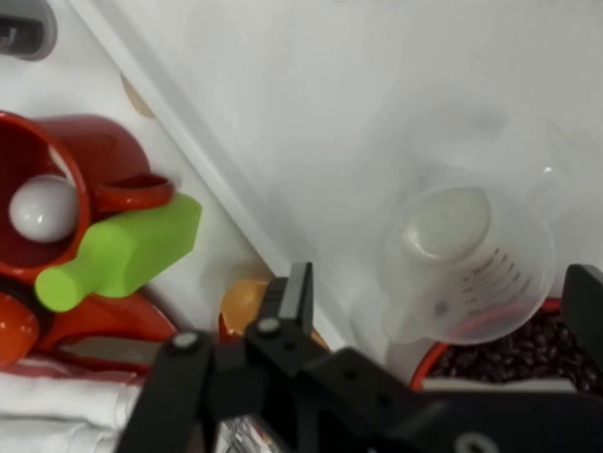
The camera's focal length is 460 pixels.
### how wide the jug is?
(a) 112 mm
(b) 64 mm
(a)

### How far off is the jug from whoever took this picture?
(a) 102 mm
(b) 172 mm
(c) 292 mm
(c)

